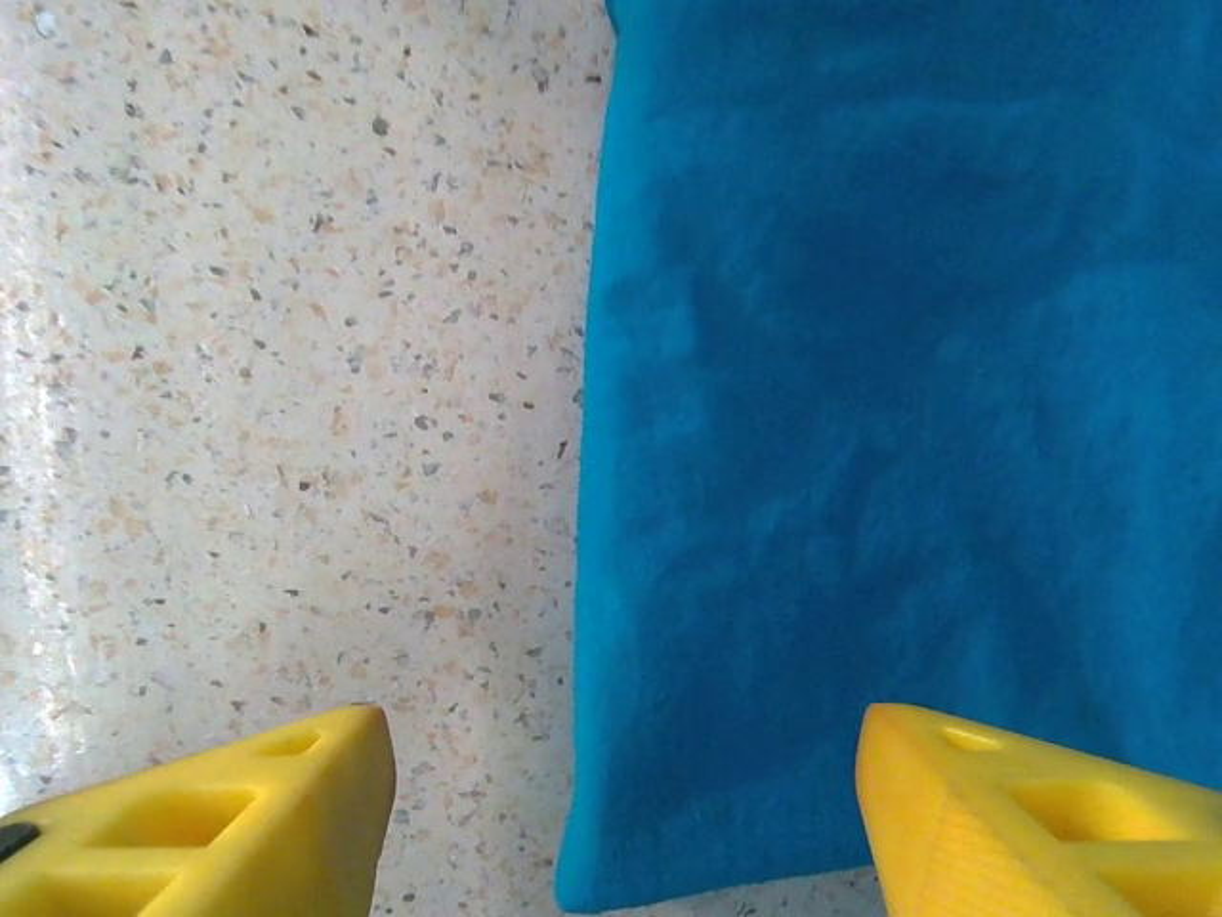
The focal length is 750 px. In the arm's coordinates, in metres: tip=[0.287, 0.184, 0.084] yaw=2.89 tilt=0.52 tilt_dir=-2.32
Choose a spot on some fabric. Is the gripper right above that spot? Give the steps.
Fabric: pixel (902, 459)
Spot straight below the gripper: (534, 623)
Offset right in the image: about 0.082 m
Offset up in the image: about 0.035 m
Image right, in the arm's axes = (cos(yaw), sin(yaw)) = (cos(2.89), sin(2.89)) = (-0.969, 0.249)
Image up, in the arm's axes = (-sin(yaw), cos(yaw)) = (-0.249, -0.969)
Move = offset right * image right + offset up * image up = 0.082 * (-0.969, 0.249) + 0.035 * (-0.249, -0.969) = (-0.088, -0.013) m
New position = tip + move = (0.287, 0.184) + (-0.088, -0.013) = (0.199, 0.171) m
Length of the move = sqrt((-0.088)^2 + (-0.013)^2) = 0.089 m
Lined up (within 0.02 m)? 0.089 >= 0.02, so no
